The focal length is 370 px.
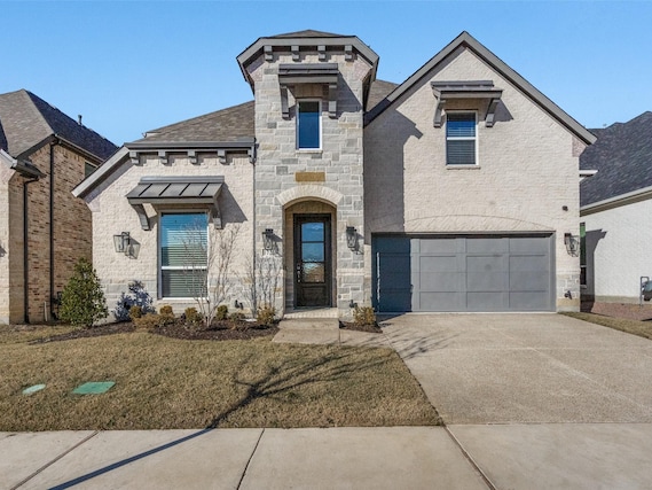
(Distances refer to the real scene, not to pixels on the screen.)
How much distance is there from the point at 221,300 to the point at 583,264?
46.4 feet

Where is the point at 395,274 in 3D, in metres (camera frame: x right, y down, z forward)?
(2.10, 0.89, 10.98)

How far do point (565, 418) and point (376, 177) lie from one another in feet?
26.0

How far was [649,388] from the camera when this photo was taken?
5.03 m

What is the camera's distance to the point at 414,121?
1092 centimetres

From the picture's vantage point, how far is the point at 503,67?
426 inches

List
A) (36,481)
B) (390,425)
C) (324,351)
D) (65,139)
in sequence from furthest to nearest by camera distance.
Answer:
(65,139), (324,351), (390,425), (36,481)

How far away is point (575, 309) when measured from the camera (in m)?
10.8

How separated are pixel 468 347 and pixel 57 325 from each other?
444 inches

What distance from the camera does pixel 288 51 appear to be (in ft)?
31.9

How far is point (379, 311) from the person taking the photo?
10928mm

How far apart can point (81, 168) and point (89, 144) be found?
1.56m

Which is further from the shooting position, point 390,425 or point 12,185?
point 12,185

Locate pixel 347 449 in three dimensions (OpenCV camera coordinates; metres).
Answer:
(0.21, 1.95, 3.50)

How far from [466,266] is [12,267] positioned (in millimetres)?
13229

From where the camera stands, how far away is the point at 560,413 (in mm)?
4262

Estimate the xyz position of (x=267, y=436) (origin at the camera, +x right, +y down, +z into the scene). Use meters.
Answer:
(-0.60, 1.96, 3.77)

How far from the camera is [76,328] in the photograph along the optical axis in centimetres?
947

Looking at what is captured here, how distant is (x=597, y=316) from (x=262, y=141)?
34.7ft

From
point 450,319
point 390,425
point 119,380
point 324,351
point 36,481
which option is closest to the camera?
point 36,481

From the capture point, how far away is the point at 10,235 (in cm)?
1057

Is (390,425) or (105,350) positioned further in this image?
(105,350)

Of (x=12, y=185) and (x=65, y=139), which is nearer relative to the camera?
(x=12, y=185)
